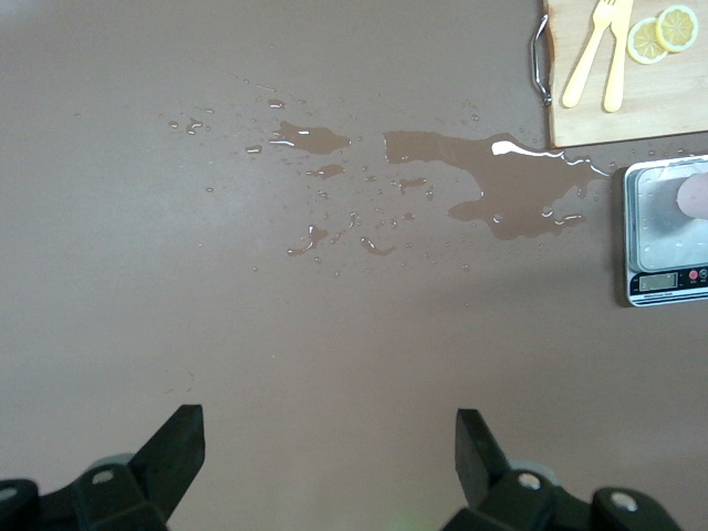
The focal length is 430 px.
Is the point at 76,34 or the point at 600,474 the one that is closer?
the point at 76,34

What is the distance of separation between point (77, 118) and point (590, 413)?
86.6 centimetres

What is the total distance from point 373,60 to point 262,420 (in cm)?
54.9

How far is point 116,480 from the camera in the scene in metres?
0.102

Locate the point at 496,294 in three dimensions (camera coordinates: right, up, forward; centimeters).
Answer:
(20.4, -3.6, 63.1)

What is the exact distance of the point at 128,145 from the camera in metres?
0.594

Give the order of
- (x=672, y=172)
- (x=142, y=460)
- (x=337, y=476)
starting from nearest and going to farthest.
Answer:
(x=142, y=460), (x=672, y=172), (x=337, y=476)

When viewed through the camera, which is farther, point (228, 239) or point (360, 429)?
point (360, 429)

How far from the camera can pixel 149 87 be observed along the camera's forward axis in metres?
0.583

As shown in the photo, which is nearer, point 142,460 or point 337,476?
point 142,460

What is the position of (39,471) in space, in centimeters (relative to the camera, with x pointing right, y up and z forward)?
(-49.7, -31.5, 66.5)

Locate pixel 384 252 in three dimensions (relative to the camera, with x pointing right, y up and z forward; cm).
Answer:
(3.9, 2.5, 62.0)

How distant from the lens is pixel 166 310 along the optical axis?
0.630 m

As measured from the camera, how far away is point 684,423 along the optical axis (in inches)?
26.08

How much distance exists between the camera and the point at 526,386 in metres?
0.652

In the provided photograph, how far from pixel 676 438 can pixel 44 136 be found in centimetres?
104.0

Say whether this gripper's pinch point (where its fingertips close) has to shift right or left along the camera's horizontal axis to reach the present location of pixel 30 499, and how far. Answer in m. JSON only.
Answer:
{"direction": "left", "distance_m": 0.064}

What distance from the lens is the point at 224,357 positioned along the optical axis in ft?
2.107

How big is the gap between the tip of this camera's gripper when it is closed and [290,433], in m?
0.540

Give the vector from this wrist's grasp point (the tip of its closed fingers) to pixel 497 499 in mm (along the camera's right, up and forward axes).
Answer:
(43, 9, -66)

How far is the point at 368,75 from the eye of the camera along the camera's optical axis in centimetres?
58.2

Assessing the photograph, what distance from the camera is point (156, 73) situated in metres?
0.580

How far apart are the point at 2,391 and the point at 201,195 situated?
431mm

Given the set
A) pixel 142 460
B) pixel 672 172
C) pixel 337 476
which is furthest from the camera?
pixel 337 476

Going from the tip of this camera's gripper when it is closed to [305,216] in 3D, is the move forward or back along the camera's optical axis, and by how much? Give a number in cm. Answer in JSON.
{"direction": "forward", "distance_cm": 44.7}

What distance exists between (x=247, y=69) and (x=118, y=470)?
0.580 m

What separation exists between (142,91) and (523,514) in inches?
26.12
